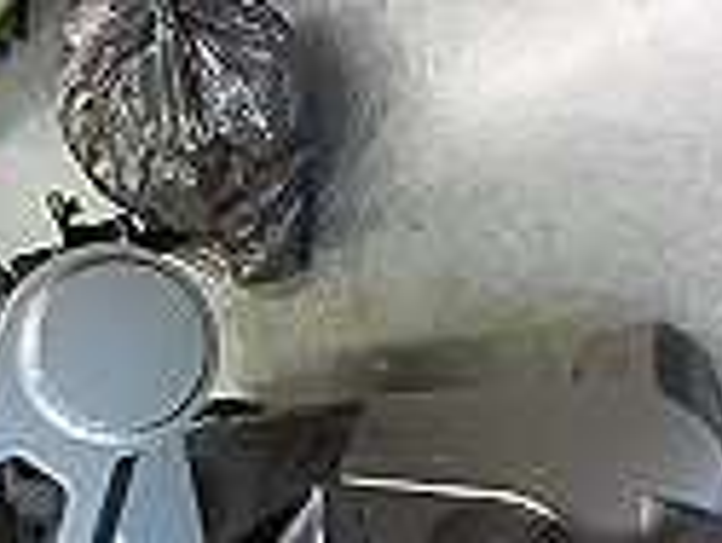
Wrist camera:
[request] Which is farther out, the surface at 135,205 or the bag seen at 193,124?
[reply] The surface at 135,205
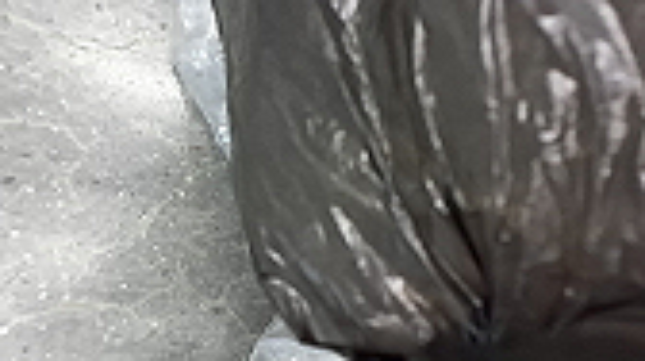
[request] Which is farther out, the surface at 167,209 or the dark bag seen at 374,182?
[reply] The surface at 167,209
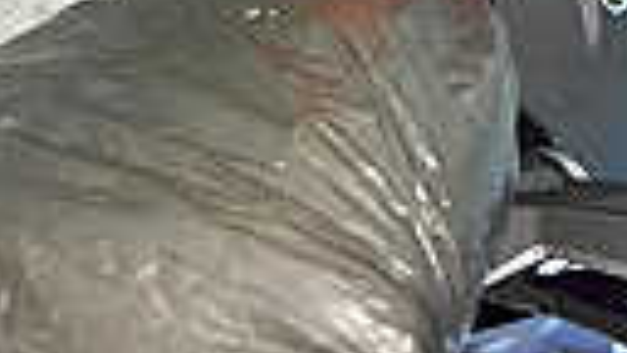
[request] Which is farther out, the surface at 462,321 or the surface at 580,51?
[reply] The surface at 580,51
